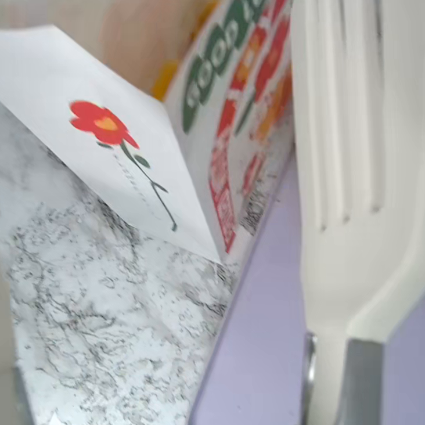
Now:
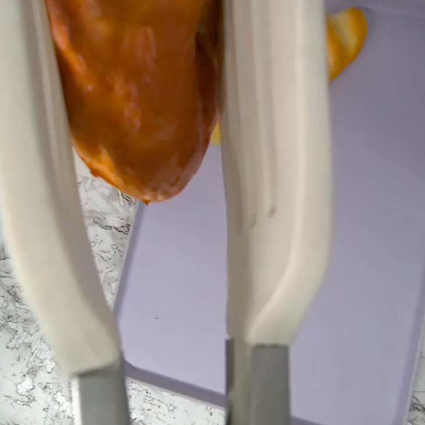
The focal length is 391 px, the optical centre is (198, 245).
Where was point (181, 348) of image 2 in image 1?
out of view
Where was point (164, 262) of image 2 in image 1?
[253, 349]
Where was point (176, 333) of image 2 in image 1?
out of view
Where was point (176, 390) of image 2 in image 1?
out of view
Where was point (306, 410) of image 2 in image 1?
out of view
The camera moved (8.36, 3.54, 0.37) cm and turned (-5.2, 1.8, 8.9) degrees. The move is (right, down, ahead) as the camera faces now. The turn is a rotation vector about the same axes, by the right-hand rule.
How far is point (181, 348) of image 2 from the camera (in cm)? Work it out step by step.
Same point in image 1: out of view, so can't triangulate
Depth by eye ≈ 36.0 cm
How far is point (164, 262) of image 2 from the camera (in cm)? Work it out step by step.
Same point in image 1: (253, 349)
Lens distortion: small, but non-square pixels can throw off triangulation
Depth by eye ≈ 37.1 cm
